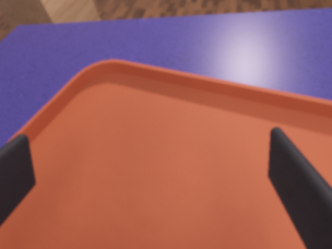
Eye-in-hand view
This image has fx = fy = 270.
Query: hey which is further back, pixel column 51, row 21 or pixel column 181, row 216
A: pixel column 51, row 21 B: pixel column 181, row 216
Result: A
Query: how far apart pixel column 193, row 25 and pixel column 136, row 79
A: 4.8 cm B: 10.5 cm C: 23.0 cm
Result: B
Query: need distance the tray at column 211, row 226 to pixel column 181, row 216
A: 3.9 cm B: 1.8 cm C: 8.3 cm
Result: B
Query: does pixel column 136, row 79 sit closer to the lens than the tray at column 211, row 226 does
A: No B: Yes
Result: A
